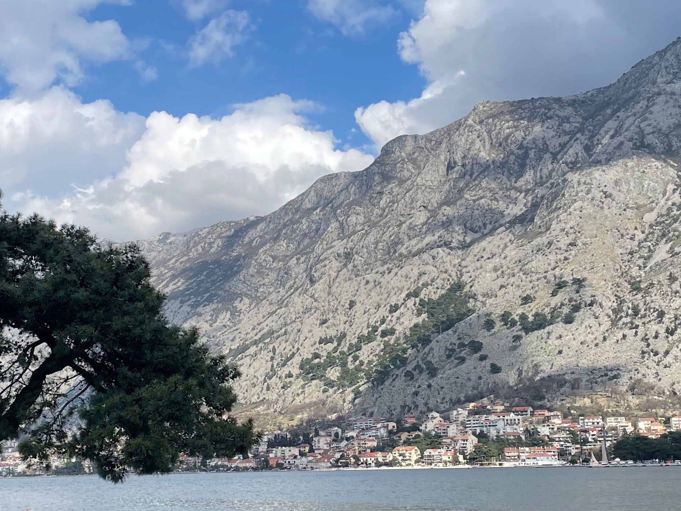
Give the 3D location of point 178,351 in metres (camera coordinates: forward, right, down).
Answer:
(39.08, -6.84, 4.07)

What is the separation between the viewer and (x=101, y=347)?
125 feet

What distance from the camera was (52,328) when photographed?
37528 millimetres

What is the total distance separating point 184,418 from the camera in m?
36.8

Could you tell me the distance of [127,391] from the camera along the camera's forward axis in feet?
122

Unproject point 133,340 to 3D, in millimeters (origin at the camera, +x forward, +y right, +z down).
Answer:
(37984, -8501, 3509)

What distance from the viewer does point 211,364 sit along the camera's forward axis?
4070 centimetres

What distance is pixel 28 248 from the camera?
40687 millimetres

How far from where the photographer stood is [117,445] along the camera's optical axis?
3669 cm

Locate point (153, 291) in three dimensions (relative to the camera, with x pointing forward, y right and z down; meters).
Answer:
(40.86, -8.18, 1.61)

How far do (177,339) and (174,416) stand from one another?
405cm

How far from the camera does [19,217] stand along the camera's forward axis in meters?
41.0

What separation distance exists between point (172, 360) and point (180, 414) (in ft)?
10.1

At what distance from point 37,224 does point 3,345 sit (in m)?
7.27

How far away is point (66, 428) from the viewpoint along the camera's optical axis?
38752 millimetres
